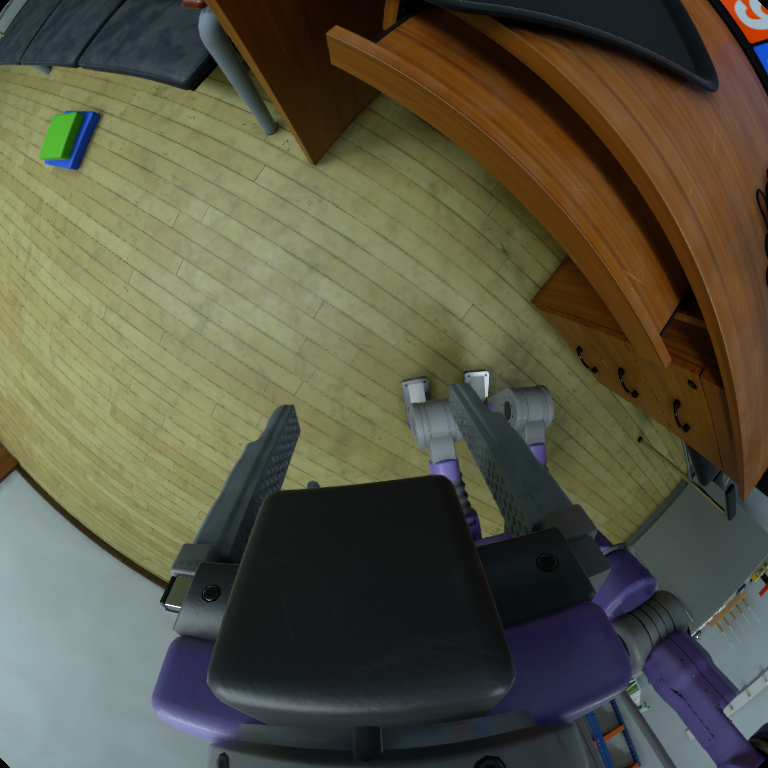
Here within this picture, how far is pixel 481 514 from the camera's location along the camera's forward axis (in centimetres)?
127.0

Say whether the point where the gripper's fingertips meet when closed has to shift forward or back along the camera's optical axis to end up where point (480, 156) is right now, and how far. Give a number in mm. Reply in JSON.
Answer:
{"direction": "forward", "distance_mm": 95}

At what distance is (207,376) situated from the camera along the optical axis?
38.79 inches

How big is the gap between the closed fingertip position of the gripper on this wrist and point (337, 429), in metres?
0.934

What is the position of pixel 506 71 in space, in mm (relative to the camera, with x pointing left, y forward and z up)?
(-124, 200, 317)

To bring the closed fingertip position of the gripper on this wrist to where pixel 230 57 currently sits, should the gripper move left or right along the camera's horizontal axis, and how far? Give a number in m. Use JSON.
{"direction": "left", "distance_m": 0.283}

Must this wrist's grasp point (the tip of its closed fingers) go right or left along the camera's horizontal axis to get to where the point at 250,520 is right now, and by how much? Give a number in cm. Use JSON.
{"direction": "left", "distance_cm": 3.7}

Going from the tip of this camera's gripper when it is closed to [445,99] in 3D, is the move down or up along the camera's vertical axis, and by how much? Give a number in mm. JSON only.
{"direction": "up", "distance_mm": 266}

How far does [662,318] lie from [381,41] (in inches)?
17.99

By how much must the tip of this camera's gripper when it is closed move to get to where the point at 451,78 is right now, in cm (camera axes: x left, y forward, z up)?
(-7.1, 3.9, 30.6)

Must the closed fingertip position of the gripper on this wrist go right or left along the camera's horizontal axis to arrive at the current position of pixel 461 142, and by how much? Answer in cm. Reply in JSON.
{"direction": "right", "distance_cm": 8.5}

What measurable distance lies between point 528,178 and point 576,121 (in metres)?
0.113

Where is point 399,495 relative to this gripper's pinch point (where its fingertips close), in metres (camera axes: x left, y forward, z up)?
(-0.008, -0.123, -0.003)

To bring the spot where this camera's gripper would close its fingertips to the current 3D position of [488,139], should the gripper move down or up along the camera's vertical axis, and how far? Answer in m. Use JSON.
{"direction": "up", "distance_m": 0.235}

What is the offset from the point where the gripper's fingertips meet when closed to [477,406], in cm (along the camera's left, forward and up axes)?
(-4.6, -3.2, 0.3)

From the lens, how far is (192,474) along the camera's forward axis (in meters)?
1.130

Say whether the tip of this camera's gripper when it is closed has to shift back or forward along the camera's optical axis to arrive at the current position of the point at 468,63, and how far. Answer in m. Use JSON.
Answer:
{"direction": "forward", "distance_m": 0.030}

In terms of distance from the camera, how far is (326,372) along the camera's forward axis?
1003mm

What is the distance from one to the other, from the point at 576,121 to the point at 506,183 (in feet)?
0.388

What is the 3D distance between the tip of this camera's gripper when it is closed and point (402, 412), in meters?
0.906
